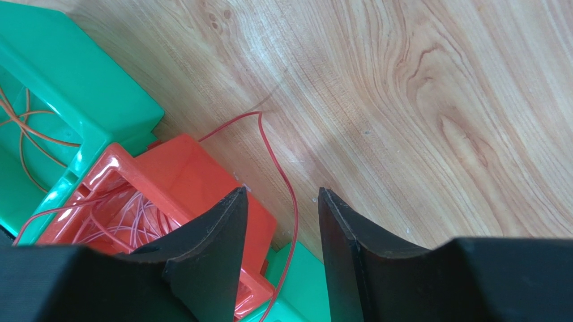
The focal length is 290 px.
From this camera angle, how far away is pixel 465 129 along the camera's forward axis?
18.9cm

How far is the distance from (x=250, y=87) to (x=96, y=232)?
7.27 inches

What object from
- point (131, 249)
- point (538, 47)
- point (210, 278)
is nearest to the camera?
point (210, 278)

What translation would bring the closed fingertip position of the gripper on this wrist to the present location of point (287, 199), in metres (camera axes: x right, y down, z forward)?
(0.004, 0.014, 0.079)

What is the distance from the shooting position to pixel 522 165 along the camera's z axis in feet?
0.626

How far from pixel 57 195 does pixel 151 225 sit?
101 millimetres

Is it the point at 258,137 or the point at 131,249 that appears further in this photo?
the point at 131,249

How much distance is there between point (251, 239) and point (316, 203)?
0.064 meters

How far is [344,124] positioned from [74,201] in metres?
0.172

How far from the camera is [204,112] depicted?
21.6 centimetres

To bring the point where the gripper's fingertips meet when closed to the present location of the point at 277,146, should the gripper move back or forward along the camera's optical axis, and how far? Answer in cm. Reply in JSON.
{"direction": "forward", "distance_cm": 6.6}

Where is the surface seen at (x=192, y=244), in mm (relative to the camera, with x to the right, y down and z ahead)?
(-23, 22, 74)

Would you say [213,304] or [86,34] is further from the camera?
[86,34]

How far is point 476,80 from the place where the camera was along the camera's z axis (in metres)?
0.179

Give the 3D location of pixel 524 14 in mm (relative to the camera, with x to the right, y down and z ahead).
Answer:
(138, -83, 163)

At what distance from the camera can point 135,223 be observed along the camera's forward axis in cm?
25.4

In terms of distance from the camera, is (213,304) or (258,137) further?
(258,137)

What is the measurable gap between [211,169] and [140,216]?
95 millimetres

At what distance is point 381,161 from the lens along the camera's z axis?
0.206 m

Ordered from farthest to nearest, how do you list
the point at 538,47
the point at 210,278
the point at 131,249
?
1. the point at 131,249
2. the point at 538,47
3. the point at 210,278

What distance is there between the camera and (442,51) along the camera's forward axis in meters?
0.177

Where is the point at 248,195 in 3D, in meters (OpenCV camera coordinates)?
(-0.027, 0.028, 0.230)

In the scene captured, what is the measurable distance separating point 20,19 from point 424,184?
0.894 feet

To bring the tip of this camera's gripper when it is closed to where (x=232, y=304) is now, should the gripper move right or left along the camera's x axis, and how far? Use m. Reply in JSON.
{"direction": "left", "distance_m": 0.018}

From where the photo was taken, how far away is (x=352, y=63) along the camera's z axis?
7.38 inches

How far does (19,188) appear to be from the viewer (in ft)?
0.818

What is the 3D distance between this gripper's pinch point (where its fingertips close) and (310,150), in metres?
0.071
